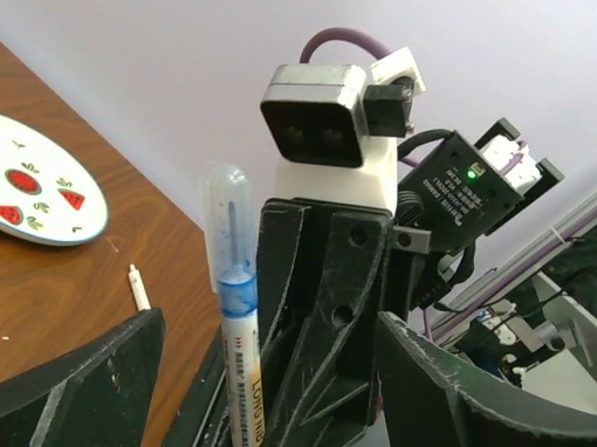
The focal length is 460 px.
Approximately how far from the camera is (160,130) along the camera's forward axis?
820mm

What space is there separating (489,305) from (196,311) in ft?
1.693

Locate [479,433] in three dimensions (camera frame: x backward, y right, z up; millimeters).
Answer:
(-67, 27, -31)

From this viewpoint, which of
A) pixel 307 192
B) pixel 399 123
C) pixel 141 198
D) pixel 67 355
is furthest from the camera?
pixel 141 198

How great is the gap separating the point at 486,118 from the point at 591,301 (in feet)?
2.115

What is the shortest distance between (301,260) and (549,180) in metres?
0.378

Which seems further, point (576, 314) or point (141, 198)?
point (576, 314)

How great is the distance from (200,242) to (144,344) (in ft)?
2.117

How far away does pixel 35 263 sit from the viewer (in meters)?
0.450

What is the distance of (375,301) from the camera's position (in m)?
0.193

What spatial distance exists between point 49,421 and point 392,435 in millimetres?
85

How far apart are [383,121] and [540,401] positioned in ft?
0.456

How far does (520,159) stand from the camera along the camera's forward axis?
0.477m

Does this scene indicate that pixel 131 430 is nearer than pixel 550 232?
Yes

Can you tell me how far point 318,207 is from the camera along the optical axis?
20.6 centimetres

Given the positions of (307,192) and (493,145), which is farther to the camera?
(493,145)

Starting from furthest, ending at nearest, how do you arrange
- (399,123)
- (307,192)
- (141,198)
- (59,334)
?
(141,198) → (59,334) → (307,192) → (399,123)

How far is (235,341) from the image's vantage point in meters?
0.132

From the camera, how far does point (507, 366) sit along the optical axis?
1344mm

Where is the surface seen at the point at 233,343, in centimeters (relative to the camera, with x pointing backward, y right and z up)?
(-13.2, -1.9, -3.5)

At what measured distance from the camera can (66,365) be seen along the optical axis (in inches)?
3.62

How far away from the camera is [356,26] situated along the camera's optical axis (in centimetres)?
73.8

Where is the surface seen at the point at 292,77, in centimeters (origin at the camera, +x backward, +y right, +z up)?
(-19.2, -0.3, 6.0)
